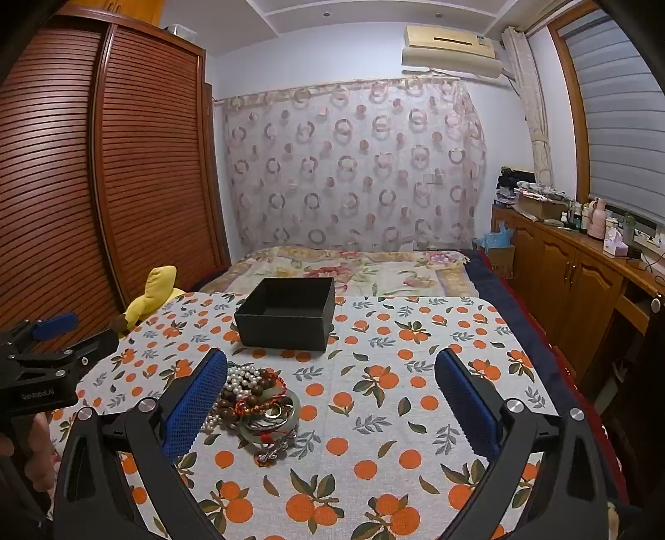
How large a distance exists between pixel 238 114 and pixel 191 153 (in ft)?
3.879

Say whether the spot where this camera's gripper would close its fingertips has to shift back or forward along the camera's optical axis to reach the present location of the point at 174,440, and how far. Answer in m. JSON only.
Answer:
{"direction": "back", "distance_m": 0.071}

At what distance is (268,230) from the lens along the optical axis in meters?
2.317

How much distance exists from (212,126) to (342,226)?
1555mm

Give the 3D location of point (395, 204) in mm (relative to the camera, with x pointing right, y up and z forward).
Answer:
(548, 644, 2063)

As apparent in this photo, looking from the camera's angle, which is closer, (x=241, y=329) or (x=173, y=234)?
(x=241, y=329)

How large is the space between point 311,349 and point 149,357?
0.908ft

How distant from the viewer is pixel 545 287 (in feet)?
3.840

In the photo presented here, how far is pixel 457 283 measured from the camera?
1099 millimetres

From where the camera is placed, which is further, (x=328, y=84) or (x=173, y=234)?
(x=328, y=84)

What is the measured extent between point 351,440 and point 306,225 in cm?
214.7

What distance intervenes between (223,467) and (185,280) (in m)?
1.149

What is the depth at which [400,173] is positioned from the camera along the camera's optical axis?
195.0 cm

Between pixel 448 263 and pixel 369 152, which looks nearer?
pixel 448 263

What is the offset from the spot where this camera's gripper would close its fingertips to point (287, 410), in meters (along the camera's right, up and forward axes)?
(-0.045, -0.097, 0.108)

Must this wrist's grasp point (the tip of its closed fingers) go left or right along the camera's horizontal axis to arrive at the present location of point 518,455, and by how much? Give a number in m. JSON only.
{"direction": "right", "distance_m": 0.047}

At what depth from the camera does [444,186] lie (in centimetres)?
190.3

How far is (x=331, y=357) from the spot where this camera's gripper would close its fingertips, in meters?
0.217

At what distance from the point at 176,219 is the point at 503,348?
1.304 meters

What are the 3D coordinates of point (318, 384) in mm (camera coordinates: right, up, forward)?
(-15, -125, 292)

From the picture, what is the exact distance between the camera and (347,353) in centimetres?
34.1

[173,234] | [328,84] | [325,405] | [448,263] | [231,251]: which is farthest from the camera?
[231,251]

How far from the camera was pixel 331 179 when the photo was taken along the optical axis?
6.762 ft

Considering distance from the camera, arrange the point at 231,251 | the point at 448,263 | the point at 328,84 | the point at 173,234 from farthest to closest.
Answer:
1. the point at 231,251
2. the point at 328,84
3. the point at 448,263
4. the point at 173,234

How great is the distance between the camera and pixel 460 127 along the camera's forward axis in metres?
1.670

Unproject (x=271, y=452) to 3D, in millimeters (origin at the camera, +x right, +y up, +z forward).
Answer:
(-56, -161, 196)

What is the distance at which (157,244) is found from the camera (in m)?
0.929
